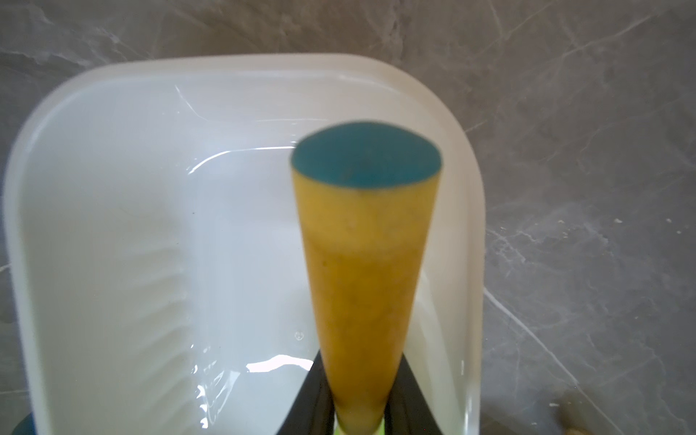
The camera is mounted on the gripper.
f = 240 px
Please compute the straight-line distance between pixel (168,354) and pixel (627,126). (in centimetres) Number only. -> 30
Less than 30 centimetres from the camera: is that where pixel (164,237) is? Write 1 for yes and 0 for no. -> 1
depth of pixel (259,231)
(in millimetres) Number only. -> 139
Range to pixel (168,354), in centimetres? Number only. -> 15
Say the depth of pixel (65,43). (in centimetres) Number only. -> 14
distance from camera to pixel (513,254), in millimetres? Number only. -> 148
